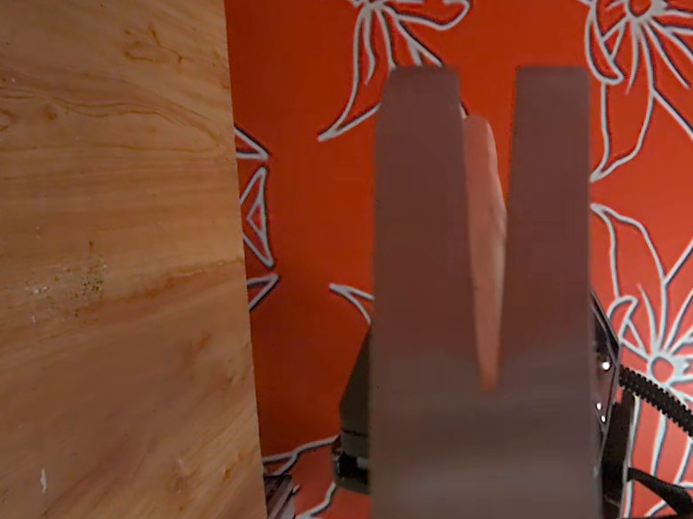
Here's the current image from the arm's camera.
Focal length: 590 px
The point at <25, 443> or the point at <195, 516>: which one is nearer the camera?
Looks like the point at <25, 443>.
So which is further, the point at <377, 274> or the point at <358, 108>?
The point at <358, 108> is the more distant one.
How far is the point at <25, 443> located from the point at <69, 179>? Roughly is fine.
~14 cm
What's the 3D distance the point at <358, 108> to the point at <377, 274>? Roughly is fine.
Close to 67 cm.
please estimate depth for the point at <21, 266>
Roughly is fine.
Maybe 37 cm.
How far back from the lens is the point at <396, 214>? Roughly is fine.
About 7 cm from the camera.
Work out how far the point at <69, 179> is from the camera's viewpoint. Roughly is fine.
Close to 41 cm.
